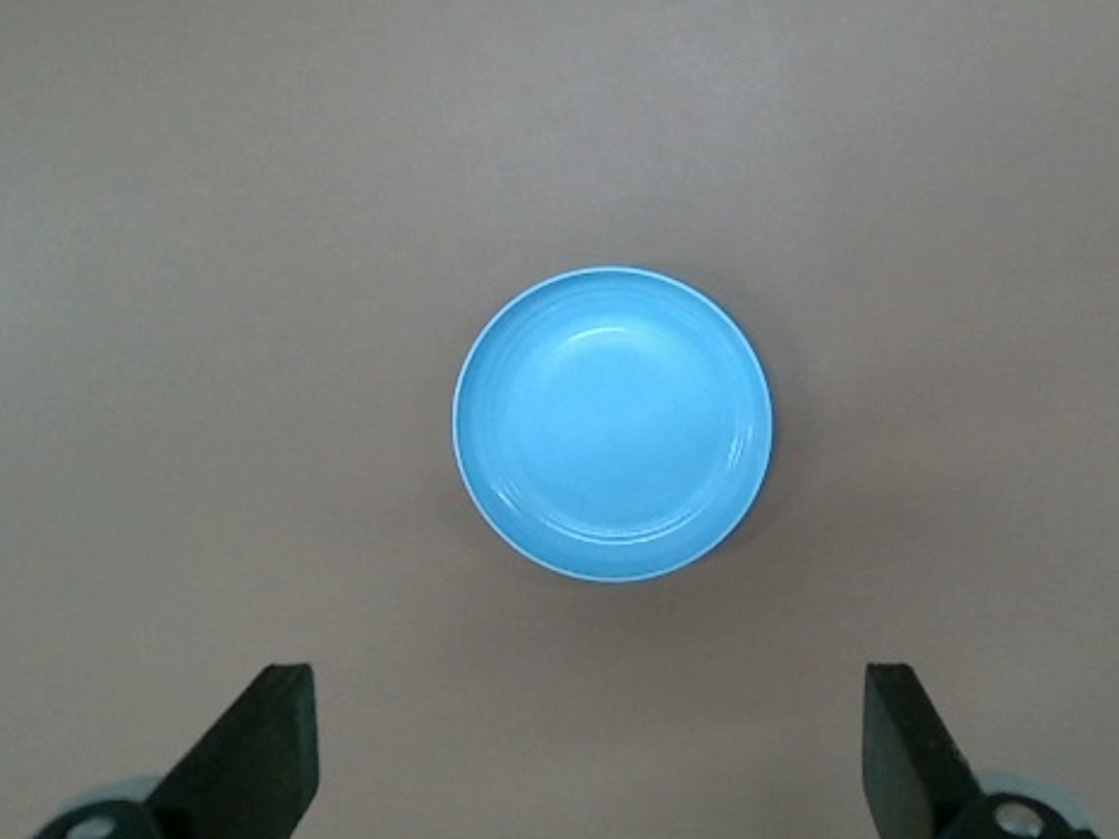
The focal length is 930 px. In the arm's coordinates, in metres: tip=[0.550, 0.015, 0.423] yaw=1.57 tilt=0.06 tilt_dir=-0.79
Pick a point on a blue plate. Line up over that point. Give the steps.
Blue plate: pixel (609, 403)
Where the gripper would land: (667, 340)
Error right in the image ≈ -0.037 m
Error up in the image ≈ -0.040 m
Image right, in the arm's axes = (cos(yaw), sin(yaw)) = (cos(1.57), sin(1.57)) = (0.001, 1.000)
Image up, in the arm's axes = (-sin(yaw), cos(yaw)) = (-1.000, 0.001)
Move = error right × image right + error up × image up = -0.037 × (0.001, 1.000) + (-0.040) × (-1.000, 0.001) = (0.040, -0.037) m
Goal = tip + move = (0.550, 0.015) + (0.040, -0.037) = (0.590, -0.022) m
Distance to move = √(0.040² + (-0.037)²) = 0.054 m
Lined up before the move (within 0.02 m)? 0.054 ≥ 0.02, so no
